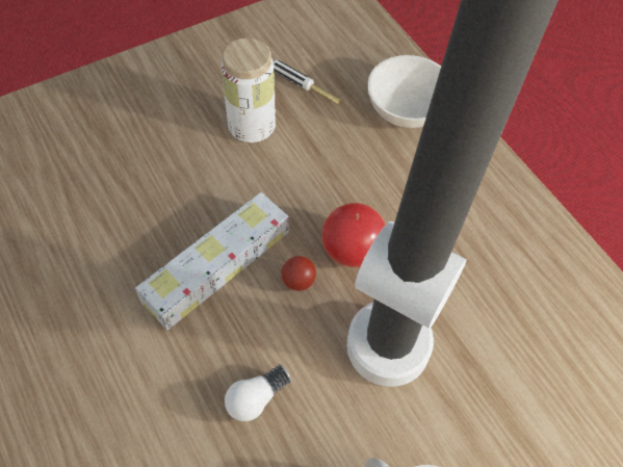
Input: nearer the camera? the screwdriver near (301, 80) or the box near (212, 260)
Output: box
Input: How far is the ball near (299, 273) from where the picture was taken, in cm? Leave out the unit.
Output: 83.8
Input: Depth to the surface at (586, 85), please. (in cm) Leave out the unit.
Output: 202.2
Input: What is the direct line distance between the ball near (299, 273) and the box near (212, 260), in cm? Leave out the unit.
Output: 10.4
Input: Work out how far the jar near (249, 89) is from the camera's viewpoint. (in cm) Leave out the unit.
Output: 89.3
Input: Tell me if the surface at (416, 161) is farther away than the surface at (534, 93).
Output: no
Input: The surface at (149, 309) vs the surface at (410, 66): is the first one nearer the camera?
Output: yes
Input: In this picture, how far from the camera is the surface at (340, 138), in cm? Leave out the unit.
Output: 99.7
